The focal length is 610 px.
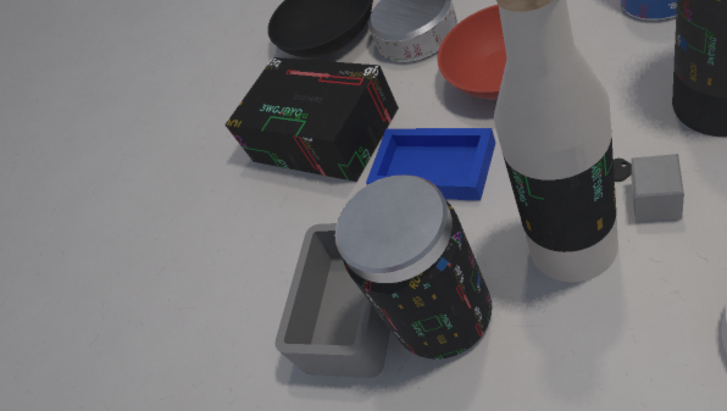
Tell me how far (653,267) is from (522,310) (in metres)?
0.09

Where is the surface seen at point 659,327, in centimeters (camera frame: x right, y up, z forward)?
(18.4, -7.6, 37.3)

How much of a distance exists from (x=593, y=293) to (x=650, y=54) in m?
0.23

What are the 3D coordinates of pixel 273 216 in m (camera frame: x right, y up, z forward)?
(-0.080, -0.010, 0.550)

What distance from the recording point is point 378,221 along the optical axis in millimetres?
345

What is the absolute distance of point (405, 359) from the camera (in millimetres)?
422

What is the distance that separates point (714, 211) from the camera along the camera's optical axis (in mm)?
404

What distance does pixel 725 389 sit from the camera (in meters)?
0.34

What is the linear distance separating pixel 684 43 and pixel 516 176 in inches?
6.53

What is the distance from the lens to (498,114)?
32.4 cm

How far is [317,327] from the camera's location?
460 millimetres

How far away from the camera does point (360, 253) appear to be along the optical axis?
1.104 ft

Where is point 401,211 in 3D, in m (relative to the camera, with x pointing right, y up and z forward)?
(0.022, -0.004, 0.343)

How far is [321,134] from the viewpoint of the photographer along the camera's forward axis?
1.662 feet

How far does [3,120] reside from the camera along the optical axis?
0.84 metres

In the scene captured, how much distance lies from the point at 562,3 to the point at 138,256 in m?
0.46
